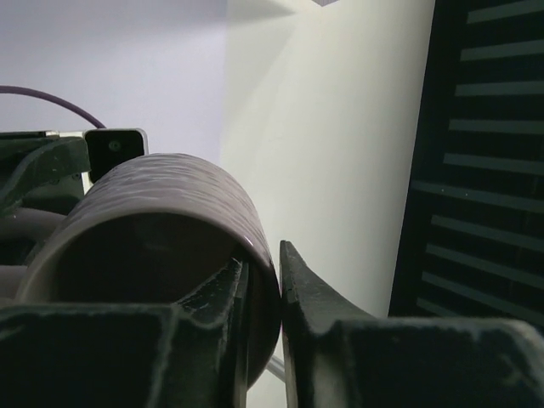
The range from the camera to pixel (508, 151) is 148 cm.
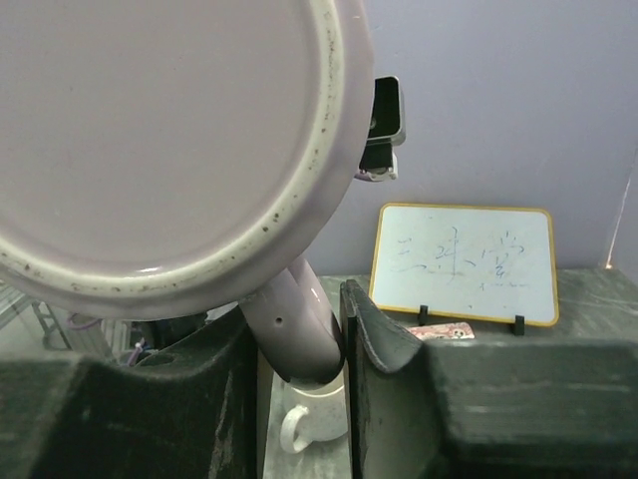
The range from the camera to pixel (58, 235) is 8 cm.
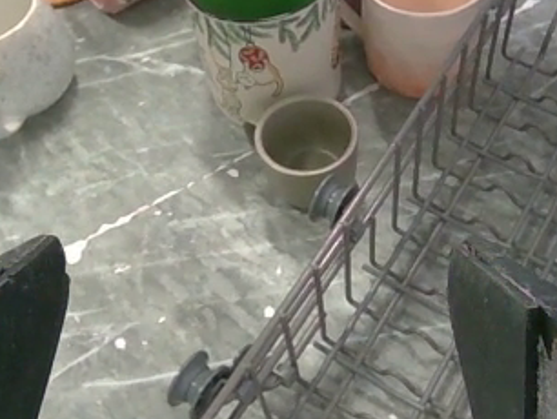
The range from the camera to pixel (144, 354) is 45 cm.
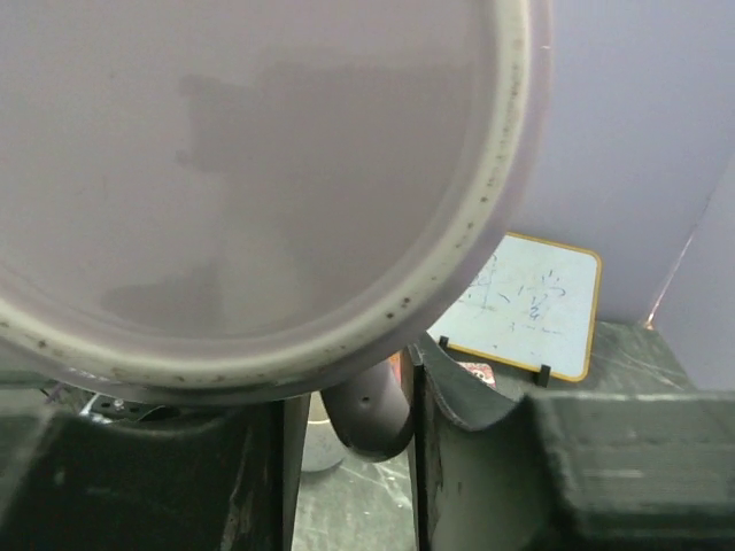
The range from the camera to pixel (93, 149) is 6 cm.
